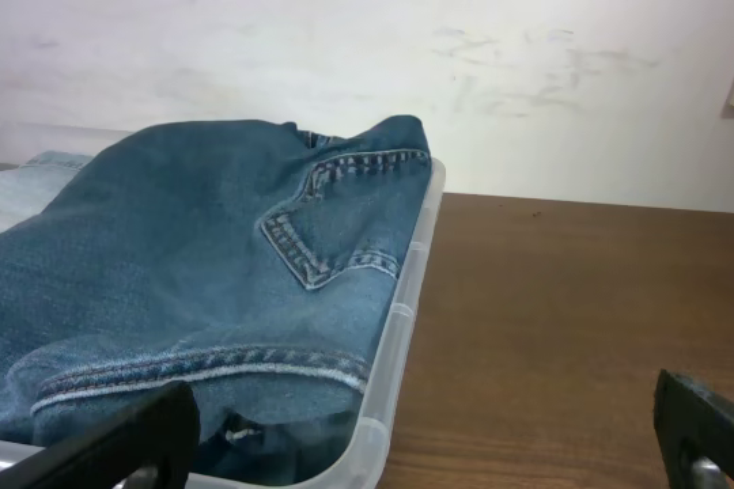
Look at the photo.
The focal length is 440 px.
To grasp the blue cloth at 200,270, the jaws have to slide left.
In the gripper's forward direction, the gap from the tips to the blue cloth at 200,270 measures 12.1 cm.
